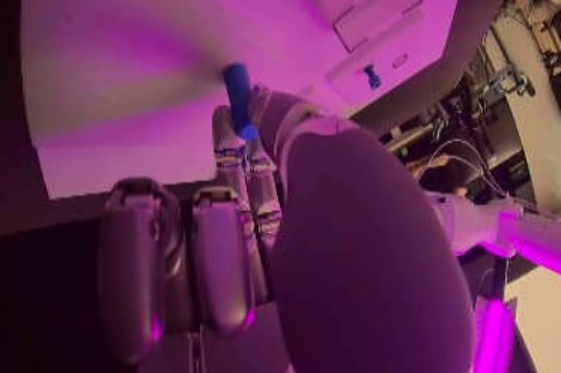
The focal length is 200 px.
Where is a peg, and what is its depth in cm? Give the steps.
Pixel: (238, 98)
Edge pixels: (233, 64), (249, 142)
Size in pixels = √((249 − 233)² + (142 − 64)²) = 80 px
Actual size ≈ 4.6 cm
Depth = focal length × actual size ÷ size in pixels = 200 × 4.6 ÷ 80 = 11.5 cm
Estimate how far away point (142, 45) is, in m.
0.08
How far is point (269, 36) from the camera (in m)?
0.13
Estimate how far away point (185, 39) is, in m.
0.10
